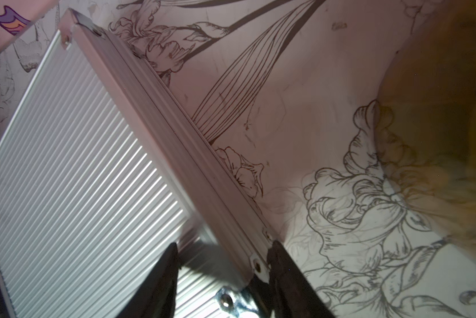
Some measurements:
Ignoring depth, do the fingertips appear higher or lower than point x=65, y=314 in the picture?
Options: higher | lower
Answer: higher
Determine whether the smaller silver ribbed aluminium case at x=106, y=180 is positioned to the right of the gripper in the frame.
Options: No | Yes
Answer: No
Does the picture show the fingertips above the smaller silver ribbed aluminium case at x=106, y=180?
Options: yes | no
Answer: no
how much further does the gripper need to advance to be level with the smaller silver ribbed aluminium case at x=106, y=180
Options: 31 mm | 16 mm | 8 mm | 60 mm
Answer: 31 mm
